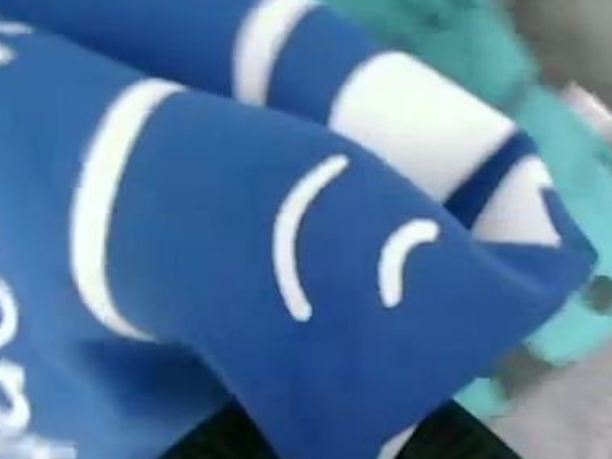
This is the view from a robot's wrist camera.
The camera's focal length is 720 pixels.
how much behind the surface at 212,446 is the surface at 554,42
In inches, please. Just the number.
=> 4.1
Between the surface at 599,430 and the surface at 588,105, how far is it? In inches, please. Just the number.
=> 4.3
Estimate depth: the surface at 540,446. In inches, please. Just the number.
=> 9.2
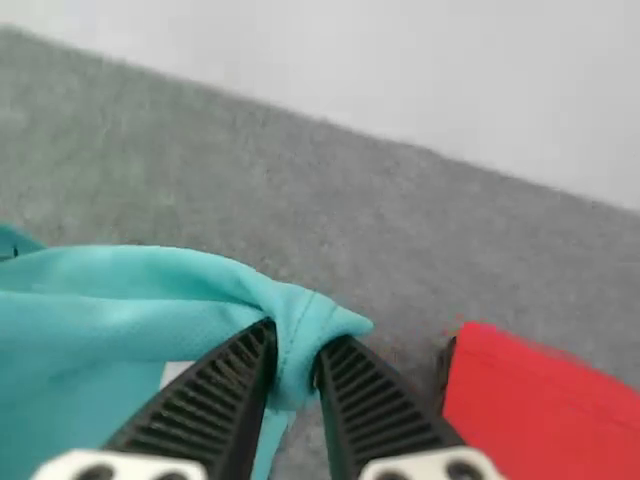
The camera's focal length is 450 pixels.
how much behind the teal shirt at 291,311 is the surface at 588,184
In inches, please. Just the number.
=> 13.8
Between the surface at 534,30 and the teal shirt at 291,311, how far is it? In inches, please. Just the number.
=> 14.9
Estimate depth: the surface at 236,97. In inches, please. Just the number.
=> 16.6
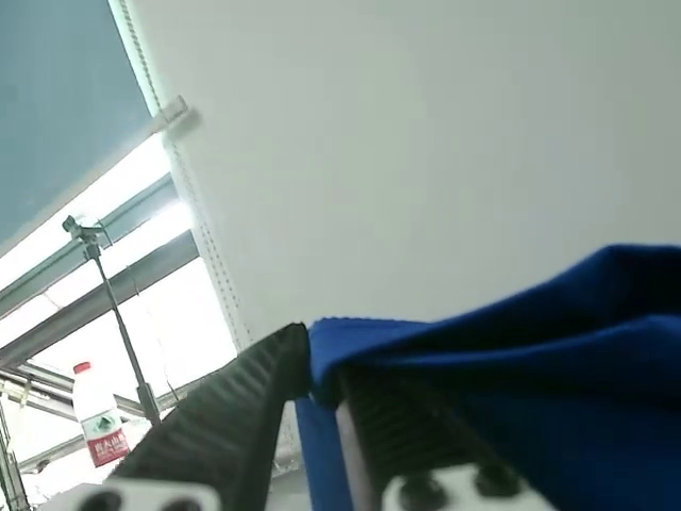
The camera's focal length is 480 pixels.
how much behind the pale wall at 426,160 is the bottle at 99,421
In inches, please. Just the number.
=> 7.2
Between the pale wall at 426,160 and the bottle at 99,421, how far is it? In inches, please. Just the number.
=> 27.4
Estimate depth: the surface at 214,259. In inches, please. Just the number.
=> 31.8
